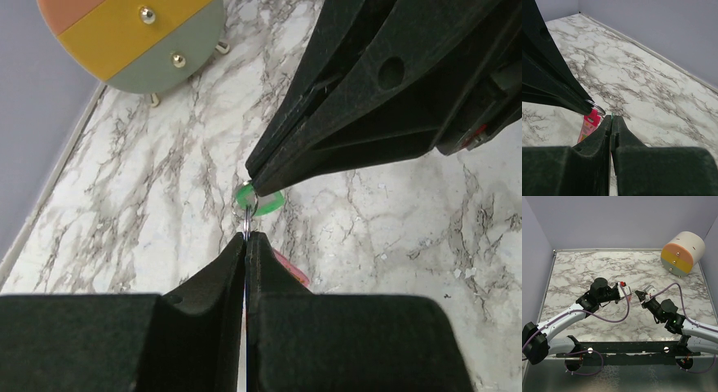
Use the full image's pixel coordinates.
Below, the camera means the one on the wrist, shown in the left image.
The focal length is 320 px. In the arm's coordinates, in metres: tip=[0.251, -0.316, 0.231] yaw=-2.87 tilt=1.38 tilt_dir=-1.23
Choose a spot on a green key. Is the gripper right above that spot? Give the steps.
Green key: pixel (265, 198)
Going straight down, the gripper lands at: (326, 311)
Error right in the picture ≈ 0.007 m, ignoring height (the point only appears left of the landing spot because of the viewpoint)
Error up in the picture ≈ 0.023 m
Picture right, in the arm's axes = (cos(yaw), sin(yaw)) = (cos(-2.87), sin(-2.87)) = (-0.963, -0.268)
Picture up, in the arm's axes = (-sin(yaw), cos(yaw)) = (0.268, -0.963)
Move = error right * picture right + error up * picture up = 0.007 * (-0.963, -0.268) + 0.023 * (0.268, -0.963) = (-0.001, -0.024) m
Goal = tip + move = (0.251, -0.316) + (-0.001, -0.024) = (0.250, -0.340) m
Distance to move = sqrt((-0.001)^2 + (-0.024)^2) = 0.024 m
Lined up (within 0.02 m)? 0.024 >= 0.02, so no
